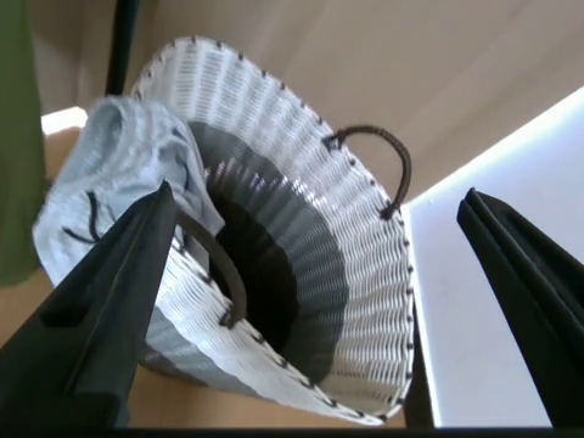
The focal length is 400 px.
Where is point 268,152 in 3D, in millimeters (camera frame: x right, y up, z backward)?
(-41, 114, -679)

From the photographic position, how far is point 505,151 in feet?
2.97

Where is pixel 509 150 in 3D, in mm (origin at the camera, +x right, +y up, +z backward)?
(497, 157, -897)

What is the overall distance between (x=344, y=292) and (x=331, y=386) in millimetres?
148

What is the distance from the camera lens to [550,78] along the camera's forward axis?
76.4cm

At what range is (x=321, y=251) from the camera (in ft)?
2.34

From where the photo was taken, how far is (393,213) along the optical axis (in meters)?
0.56

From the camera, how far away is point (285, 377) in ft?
1.34

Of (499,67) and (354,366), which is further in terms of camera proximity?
(499,67)

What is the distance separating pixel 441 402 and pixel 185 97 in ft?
2.73

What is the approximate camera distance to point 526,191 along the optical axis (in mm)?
849

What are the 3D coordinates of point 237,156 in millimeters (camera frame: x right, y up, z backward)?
(-98, 113, -714)

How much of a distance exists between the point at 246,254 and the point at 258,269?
39 mm

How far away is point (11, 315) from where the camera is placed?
62.7cm

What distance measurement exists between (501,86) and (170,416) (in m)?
0.89

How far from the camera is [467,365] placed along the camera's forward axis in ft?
2.80

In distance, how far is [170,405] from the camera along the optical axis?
26.32 inches

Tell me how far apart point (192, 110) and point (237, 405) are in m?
0.53

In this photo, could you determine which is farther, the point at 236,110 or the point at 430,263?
the point at 430,263

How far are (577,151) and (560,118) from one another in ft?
0.27

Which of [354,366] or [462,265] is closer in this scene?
[354,366]
